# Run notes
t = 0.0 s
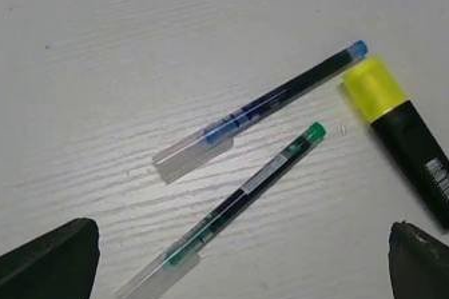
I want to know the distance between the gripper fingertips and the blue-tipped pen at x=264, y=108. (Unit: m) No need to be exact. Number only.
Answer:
0.15
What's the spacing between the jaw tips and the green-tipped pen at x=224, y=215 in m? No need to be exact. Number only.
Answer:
0.13
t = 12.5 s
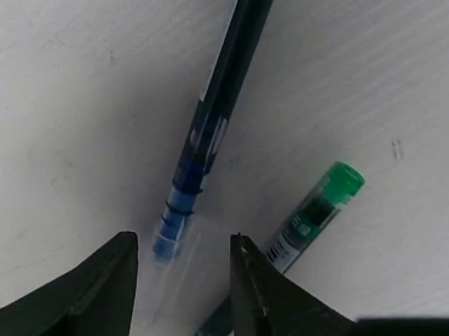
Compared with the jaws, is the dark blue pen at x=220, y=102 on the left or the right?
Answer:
right
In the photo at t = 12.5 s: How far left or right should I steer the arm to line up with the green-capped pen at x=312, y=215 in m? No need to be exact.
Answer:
right: 0.04
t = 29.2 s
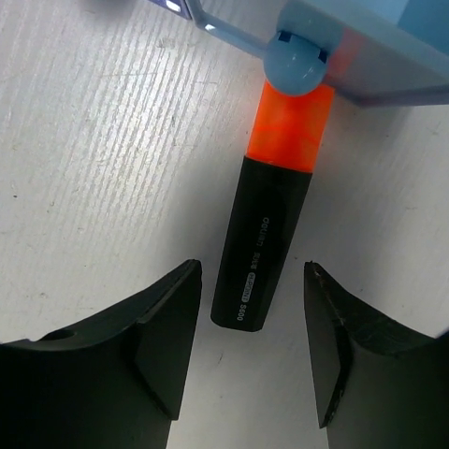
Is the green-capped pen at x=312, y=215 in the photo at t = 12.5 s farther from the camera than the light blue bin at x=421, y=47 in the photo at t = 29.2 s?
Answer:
Yes.
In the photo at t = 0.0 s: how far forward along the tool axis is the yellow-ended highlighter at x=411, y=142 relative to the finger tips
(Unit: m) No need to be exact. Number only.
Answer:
0.12
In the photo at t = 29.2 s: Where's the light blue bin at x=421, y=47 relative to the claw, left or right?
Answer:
right
